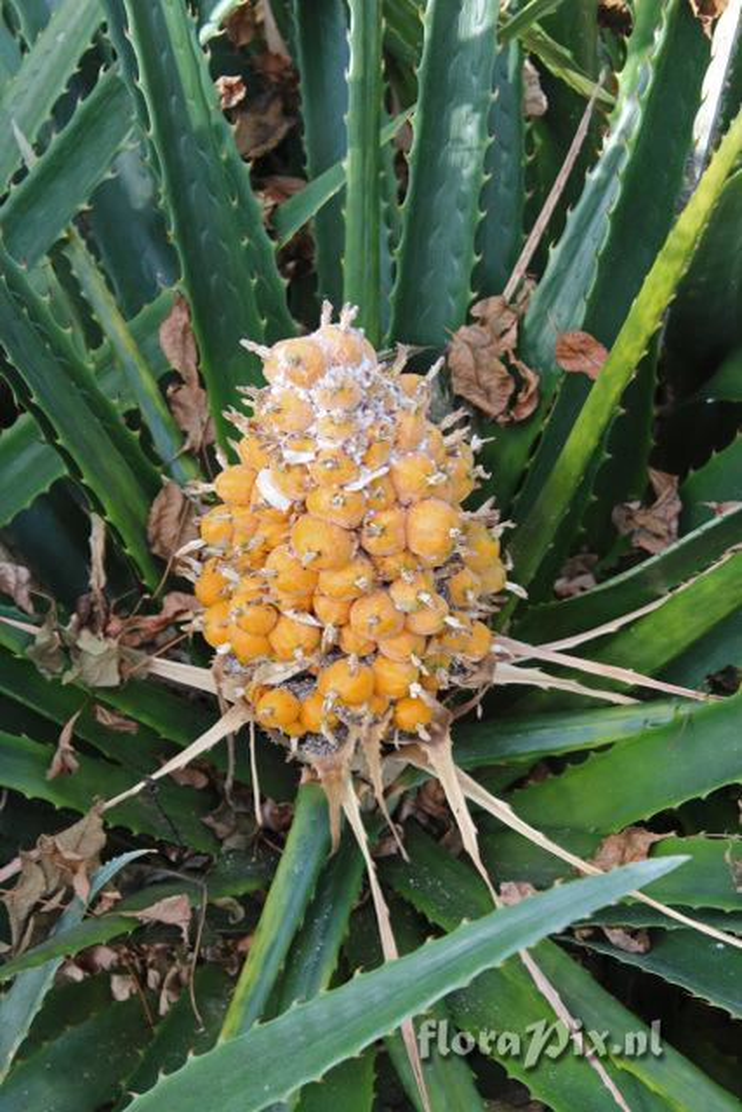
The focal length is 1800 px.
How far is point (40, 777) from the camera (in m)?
0.78
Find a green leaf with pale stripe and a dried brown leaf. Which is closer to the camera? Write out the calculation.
Green leaf with pale stripe: pixel (282, 911), depth ≈ 74.2 cm
Dried brown leaf: pixel (492, 364), depth ≈ 83.4 cm
Compare the depths: 74.2 < 83.4
Closer: green leaf with pale stripe
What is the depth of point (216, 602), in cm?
77.5
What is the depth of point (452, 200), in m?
0.83
